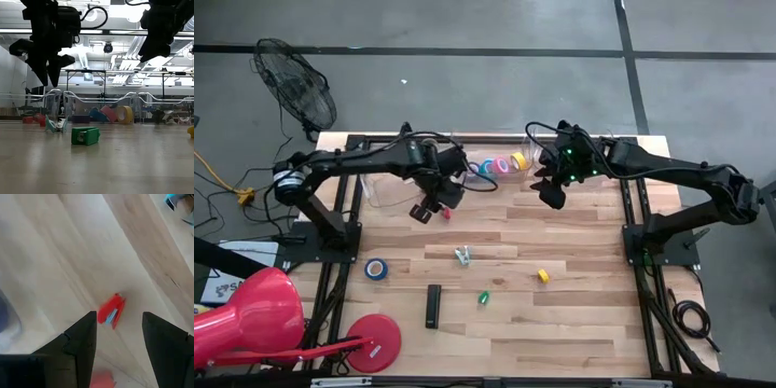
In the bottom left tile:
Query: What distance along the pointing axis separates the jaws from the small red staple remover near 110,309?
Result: ~81 millimeters
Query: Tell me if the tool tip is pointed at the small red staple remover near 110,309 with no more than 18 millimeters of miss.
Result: No
